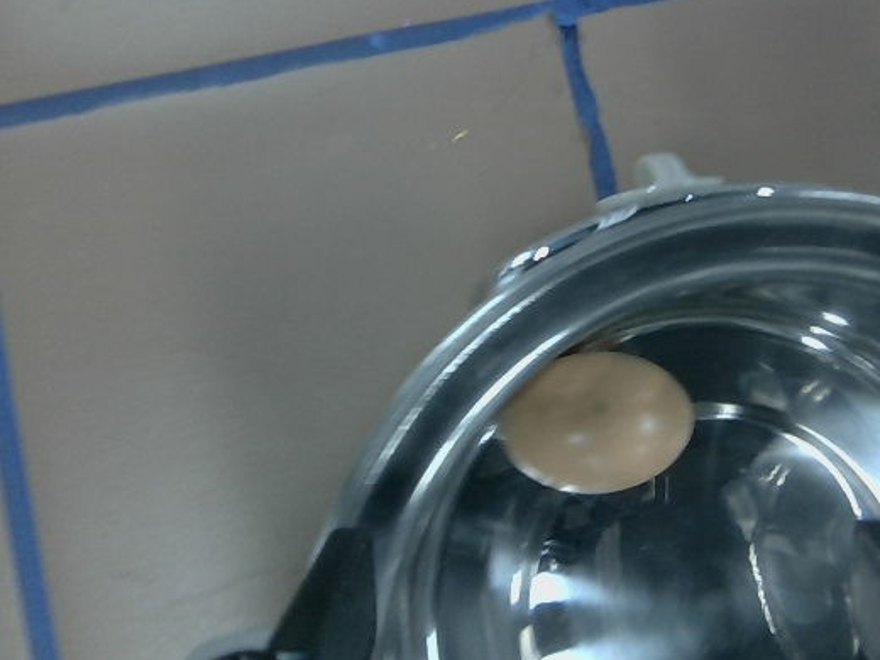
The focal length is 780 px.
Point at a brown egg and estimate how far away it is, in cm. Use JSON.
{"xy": [603, 420], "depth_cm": 25.5}
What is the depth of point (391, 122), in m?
0.340
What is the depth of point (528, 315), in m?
0.224
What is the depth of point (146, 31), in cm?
33.6
